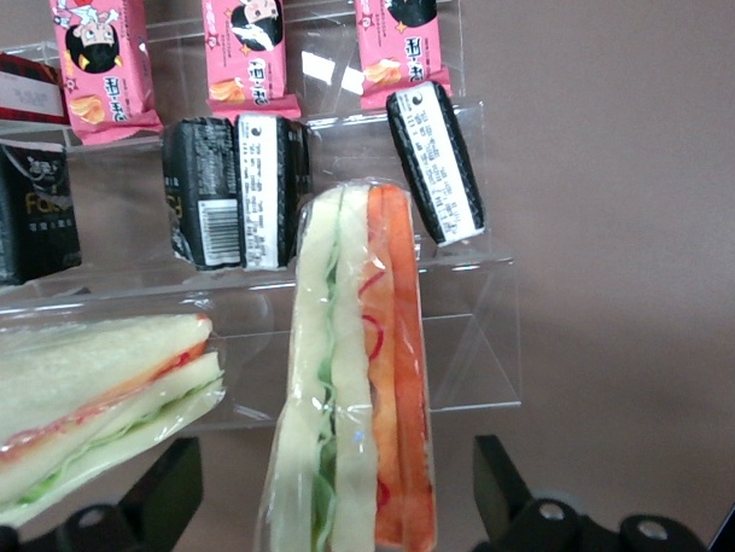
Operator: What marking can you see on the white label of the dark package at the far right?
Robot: The white label is covered in small black printed text.
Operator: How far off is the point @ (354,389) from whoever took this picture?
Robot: It's 15.5 centimeters away.
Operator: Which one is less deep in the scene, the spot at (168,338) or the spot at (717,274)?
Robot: The nearer one is the spot at (168,338).
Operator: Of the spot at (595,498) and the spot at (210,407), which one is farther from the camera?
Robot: The spot at (595,498).
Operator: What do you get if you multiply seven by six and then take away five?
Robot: Thirty-seven
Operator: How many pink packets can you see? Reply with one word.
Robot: Three
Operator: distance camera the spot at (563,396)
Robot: Its depth is about 38.1 centimeters.
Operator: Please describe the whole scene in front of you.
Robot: I see a clear plastic tiered stand holding packaged snacks, with pink packets on the upper level and dark packages below them. Two wrapped sandwiches are nearer to me, and parts of a black gripper show at the bottom of the view. The background is a plain brownish-grey surface.
